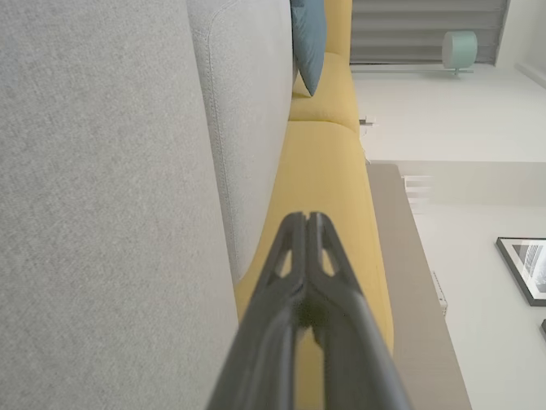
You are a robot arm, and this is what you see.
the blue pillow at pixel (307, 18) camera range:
1593 millimeters
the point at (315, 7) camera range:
1669 millimeters
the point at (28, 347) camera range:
182 millimeters
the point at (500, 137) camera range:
2238 millimeters
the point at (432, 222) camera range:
2028 millimeters
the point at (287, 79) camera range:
1405 millimeters
